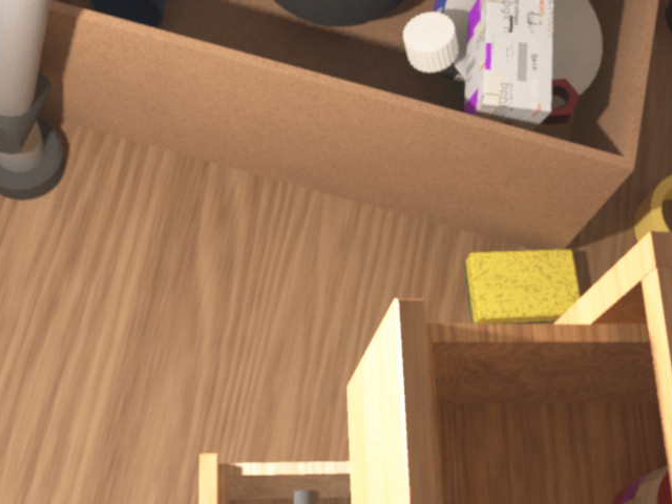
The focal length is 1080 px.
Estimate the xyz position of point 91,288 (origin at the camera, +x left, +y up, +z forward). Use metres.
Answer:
(0.247, -0.037, 1.099)

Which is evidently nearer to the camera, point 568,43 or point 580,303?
point 580,303

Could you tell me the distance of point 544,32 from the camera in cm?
100.2

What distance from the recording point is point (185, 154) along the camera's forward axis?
116.4 cm

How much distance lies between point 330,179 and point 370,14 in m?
0.179

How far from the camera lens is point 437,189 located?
109.8cm

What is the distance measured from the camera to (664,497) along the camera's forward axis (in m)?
0.490

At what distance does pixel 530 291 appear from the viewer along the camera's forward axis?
1125 mm

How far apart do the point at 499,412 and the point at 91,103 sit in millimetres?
674

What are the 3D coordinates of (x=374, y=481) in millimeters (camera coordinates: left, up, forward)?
(-17, -101, 476)

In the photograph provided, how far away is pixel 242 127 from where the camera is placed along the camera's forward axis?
1075mm

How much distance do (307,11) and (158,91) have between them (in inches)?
7.52

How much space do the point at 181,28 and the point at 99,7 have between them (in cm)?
9.1

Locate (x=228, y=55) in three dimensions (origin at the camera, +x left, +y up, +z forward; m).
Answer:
(0.096, 0.175, 0.963)

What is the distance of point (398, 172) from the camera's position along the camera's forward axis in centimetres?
108.5

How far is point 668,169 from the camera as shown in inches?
48.47

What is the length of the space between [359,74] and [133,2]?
264 mm

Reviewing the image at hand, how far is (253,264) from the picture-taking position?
1.130 metres

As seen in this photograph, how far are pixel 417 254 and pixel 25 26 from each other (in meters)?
0.493
